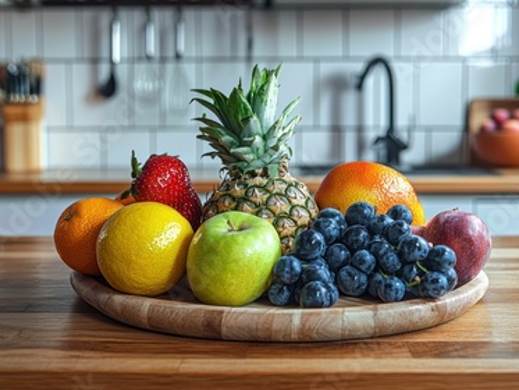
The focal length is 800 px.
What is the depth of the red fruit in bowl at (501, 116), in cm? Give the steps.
Opposite edges: (494, 121), (508, 110)
True size ≈ 5.9 cm
Size in pixels = √((508 - 494)² + (121 - 110)²) = 18 px
Distance from the camera = focal length · true size / size in pixels = 800 · 5.9 / 18 = 262.2 cm
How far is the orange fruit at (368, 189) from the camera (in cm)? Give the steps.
Opposite edges: (315, 194), (425, 214)
True size ≈ 14.5 cm
Size in pixels = √((425 - 315)² + (214 - 194)²) = 112 px
Distance from the camera = focal length · true size / size in pixels = 800 · 14.5 / 112 = 103.6 cm
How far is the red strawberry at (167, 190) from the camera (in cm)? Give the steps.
Opposite edges: (133, 151), (196, 229)
True size ≈ 12.5 cm
Size in pixels = √((196 - 133)² + (229 - 151)²) = 100 px
Distance from the camera = focal length · true size / size in pixels = 800 · 12.5 / 100 = 100.0 cm
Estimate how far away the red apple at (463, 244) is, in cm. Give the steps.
Opposite edges: (437, 213), (482, 270)
True size ≈ 8.0 cm
Size in pixels = √((482 - 437)² + (270 - 213)²) = 73 px
Distance from the camera = focal length · true size / size in pixels = 800 · 8.0 / 73 = 87.7 cm
